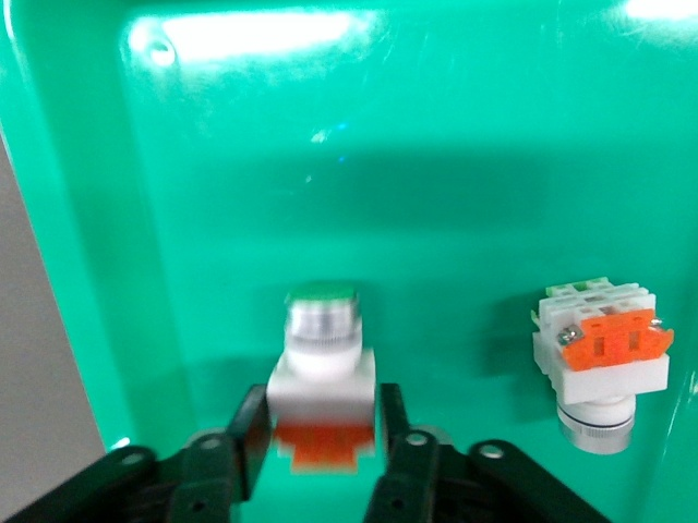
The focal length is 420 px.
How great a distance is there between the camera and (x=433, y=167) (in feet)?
0.499

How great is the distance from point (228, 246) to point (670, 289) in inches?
6.92

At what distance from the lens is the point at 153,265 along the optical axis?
0.162 metres

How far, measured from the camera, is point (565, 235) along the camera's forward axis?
16.1 centimetres

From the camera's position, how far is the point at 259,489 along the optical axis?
0.676 feet

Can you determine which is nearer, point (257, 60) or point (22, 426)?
point (257, 60)

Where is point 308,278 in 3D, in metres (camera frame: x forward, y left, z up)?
(0.168, 0.017, -0.005)

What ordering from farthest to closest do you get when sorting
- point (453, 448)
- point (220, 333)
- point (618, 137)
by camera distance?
point (220, 333)
point (618, 137)
point (453, 448)

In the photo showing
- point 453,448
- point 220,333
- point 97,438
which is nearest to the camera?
point 453,448

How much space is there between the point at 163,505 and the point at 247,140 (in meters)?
0.114

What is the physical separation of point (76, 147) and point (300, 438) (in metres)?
0.121

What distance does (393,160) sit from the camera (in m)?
0.151

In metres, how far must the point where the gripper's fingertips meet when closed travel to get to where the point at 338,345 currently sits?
0.039

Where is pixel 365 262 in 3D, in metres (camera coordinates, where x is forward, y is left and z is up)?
(0.165, -0.005, 0.002)

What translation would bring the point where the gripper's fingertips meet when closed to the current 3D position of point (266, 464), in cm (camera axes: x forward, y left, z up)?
(3.6, 3.1, -3.3)

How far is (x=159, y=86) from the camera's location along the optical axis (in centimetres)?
14.3

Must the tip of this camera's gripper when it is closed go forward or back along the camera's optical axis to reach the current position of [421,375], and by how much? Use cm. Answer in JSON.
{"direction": "forward", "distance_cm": 1.9}

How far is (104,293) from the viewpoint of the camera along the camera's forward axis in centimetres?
14.4

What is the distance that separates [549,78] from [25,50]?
0.520 feet

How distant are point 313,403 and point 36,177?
0.371 feet

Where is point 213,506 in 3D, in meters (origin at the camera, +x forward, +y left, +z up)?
(0.085, 0.028, -0.049)

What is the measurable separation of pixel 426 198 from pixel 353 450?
0.095 m

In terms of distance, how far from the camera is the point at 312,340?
146 millimetres

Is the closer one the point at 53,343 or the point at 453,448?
the point at 453,448

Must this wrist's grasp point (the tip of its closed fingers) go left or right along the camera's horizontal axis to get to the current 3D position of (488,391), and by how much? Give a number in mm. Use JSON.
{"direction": "right", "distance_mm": 70}

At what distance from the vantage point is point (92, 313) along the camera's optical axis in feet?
0.469

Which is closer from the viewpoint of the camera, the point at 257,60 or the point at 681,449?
the point at 257,60
